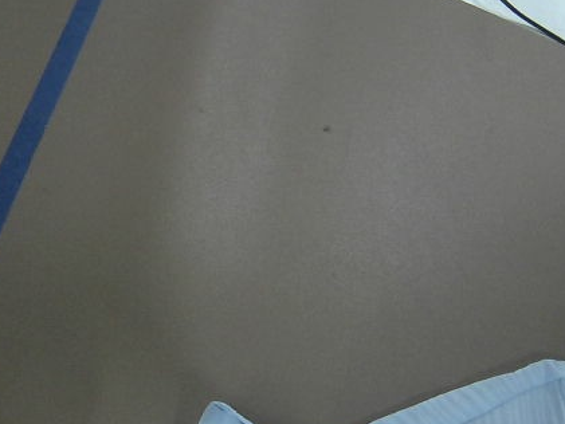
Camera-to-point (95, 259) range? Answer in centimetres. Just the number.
23.1

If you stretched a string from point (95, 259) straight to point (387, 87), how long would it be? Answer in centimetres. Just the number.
17.0

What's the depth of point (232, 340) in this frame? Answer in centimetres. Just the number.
23.9

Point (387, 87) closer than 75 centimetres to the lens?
yes

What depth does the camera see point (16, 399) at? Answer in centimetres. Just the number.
20.3

